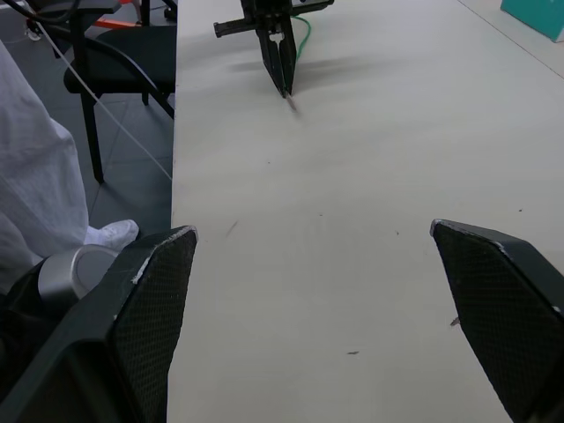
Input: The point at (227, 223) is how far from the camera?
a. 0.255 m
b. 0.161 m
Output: a.
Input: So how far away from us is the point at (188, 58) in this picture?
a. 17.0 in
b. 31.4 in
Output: a.
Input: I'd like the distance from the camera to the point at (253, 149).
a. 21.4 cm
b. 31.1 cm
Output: b.
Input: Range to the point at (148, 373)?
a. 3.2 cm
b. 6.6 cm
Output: b.
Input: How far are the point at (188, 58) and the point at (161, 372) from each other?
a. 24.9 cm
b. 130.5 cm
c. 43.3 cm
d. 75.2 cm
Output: c.
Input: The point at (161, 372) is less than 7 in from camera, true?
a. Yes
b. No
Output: a.
